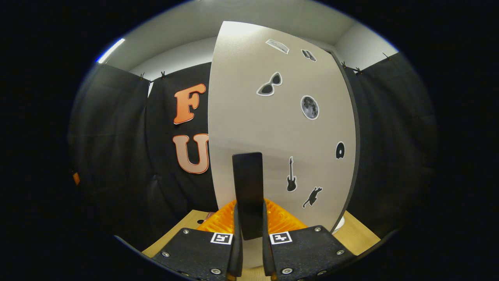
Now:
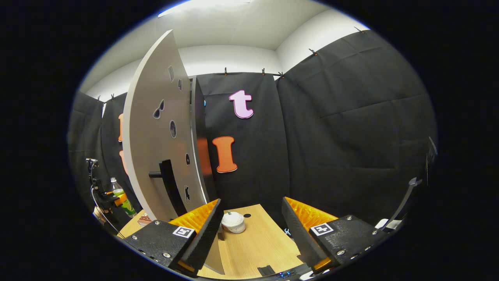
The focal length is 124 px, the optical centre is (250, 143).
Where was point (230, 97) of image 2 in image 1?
hidden
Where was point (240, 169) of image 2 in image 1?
hidden
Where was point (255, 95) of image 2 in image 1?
hidden
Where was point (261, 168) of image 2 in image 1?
hidden
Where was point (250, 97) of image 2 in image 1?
hidden
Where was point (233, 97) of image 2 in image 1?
hidden
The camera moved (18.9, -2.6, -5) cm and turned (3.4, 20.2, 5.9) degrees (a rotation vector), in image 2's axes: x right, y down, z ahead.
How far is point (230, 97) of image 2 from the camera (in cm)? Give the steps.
Same point in image 1: hidden, so can't triangulate
Depth ≈ 65.1 cm
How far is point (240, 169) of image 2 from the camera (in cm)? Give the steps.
Same point in image 1: hidden, so can't triangulate
Depth ≈ 66.6 cm
